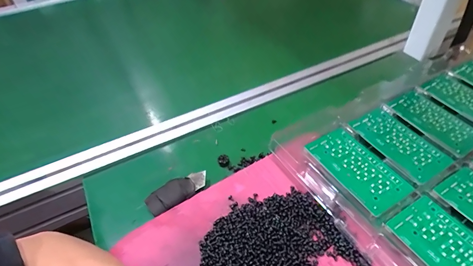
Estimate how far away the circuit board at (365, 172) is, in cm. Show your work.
Edge pixels: (324, 134), (395, 204)
True size ~ 10.9 cm
Size in the image = sqrt((395 - 324)**2 + (204 - 134)**2) = 100 px
Focal length ~ 310 px
Depth = focal length * true size / size in the image = 310 * 10.9 / 100 = 33.8 cm
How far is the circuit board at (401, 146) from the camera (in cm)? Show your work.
Edge pixels: (361, 116), (438, 174)
True size ~ 11.3 cm
Size in the image = sqrt((438 - 361)**2 + (174 - 116)**2) = 96 px
Depth = focal length * true size / size in the image = 310 * 11.3 / 96 = 36.5 cm
